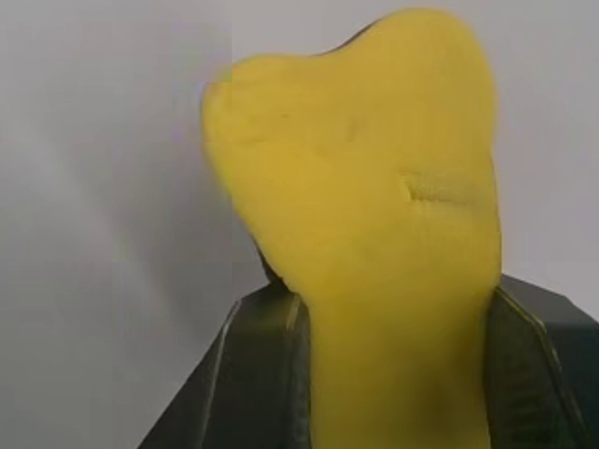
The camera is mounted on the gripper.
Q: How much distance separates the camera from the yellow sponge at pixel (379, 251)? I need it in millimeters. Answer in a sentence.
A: From where the picture was taken, the yellow sponge at pixel (379, 251) is about 87 millimeters away.
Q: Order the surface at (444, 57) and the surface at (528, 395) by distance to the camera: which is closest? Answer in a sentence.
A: When the surface at (444, 57) and the surface at (528, 395) are compared by distance to the camera, the closer is the surface at (528, 395).
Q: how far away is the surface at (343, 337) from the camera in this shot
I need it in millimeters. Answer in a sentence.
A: The camera is separated from the surface at (343, 337) by 87 millimeters.
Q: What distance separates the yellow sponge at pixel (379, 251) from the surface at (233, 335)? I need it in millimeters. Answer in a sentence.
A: The Euclidean distance from the yellow sponge at pixel (379, 251) to the surface at (233, 335) measures 22 millimeters.
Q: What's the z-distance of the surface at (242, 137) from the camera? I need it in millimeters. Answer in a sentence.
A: Looking through the camera, the surface at (242, 137) is about 86 millimeters away.
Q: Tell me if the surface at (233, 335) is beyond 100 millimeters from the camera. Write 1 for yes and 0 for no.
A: 0
